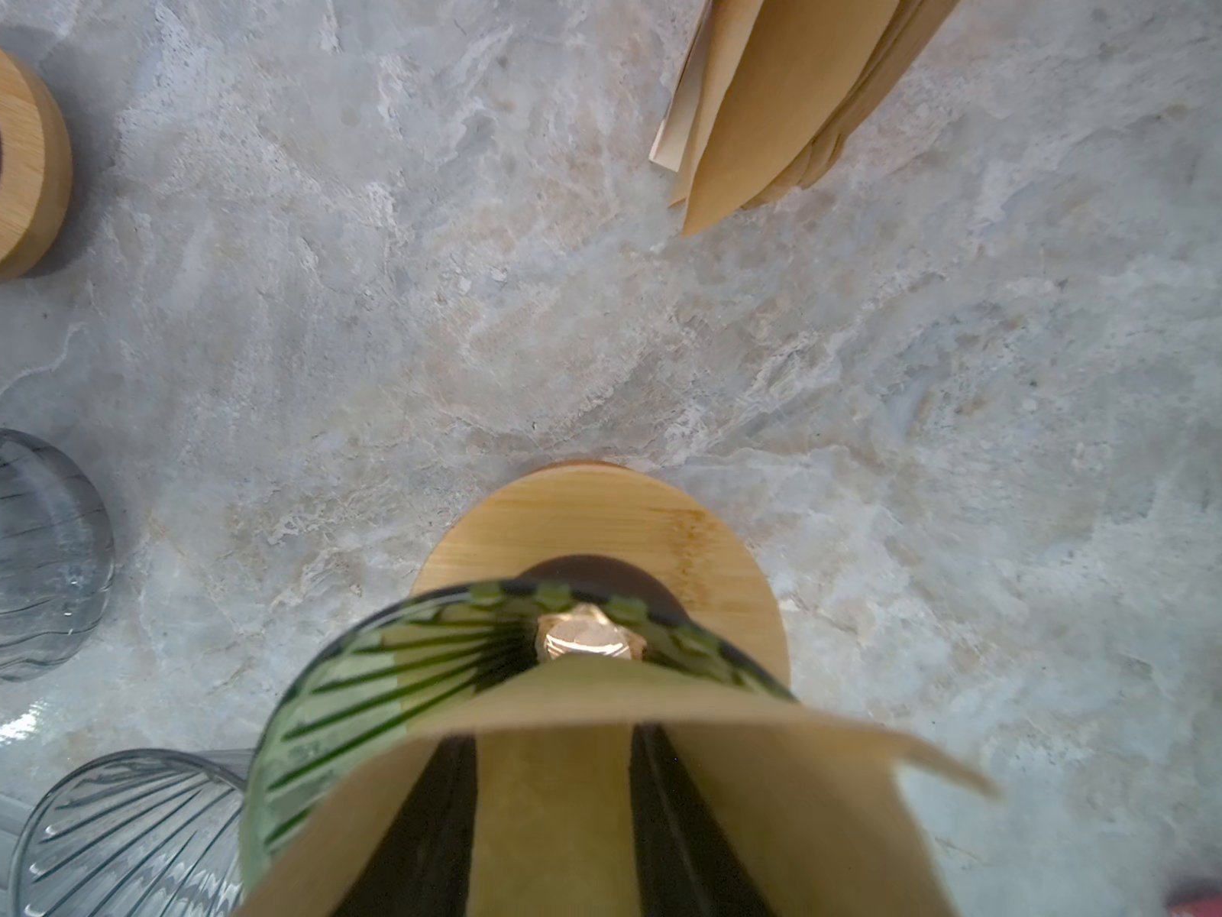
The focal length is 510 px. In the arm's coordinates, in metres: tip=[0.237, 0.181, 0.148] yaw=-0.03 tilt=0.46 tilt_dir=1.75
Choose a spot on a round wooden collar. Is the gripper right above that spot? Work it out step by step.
Round wooden collar: at (580, 507)
Spot straight below the gripper: (580, 571)
Offset right in the picture ~ 0.004 m
Offset up in the picture ~ 0.038 m
Picture right, in the arm's axes = (cos(yaw), sin(yaw)) = (cos(-0.03), sin(-0.03)) = (1.000, -0.030)
Picture up, in the arm's axes = (-sin(yaw), cos(yaw)) = (0.030, 1.000)
Move = offset right * picture right + offset up * picture up = 0.004 * (1.000, -0.030) + 0.038 * (0.030, 1.000) = (0.005, 0.038) m
New position = tip + move = (0.237, 0.181) + (0.005, 0.038) = (0.242, 0.219) m
Distance to move = sqrt(0.005**2 + 0.038**2) = 0.038 m
Lined up (within 0.02 m)? 0.038 >= 0.02, so no
